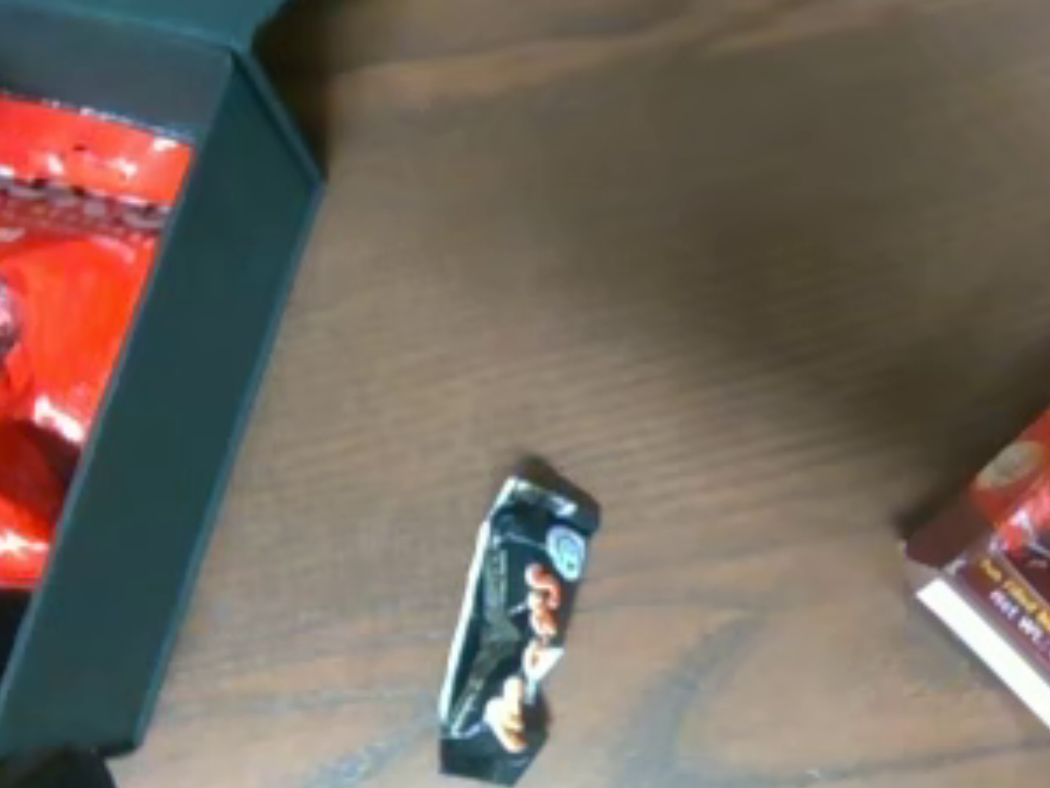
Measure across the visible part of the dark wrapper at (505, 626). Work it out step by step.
Physical size ≈ 3.1 cm
Endpoints: (463, 616), (565, 641)
Size in pixels = √((565 − 463)² + (641 − 616)²) = 105 px
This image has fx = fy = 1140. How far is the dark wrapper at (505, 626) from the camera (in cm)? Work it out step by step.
Depth = focal length × physical size ÷ size in pixels = 1140 × 3.1 ÷ 105 = 33.7 cm
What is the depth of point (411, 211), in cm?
35.7
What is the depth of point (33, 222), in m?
0.312
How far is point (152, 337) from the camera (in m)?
0.271
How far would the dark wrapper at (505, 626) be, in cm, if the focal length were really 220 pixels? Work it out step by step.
Depth = focal length × physical size ÷ size in pixels = 220 × 3.1 ÷ 105 = 6.5 cm
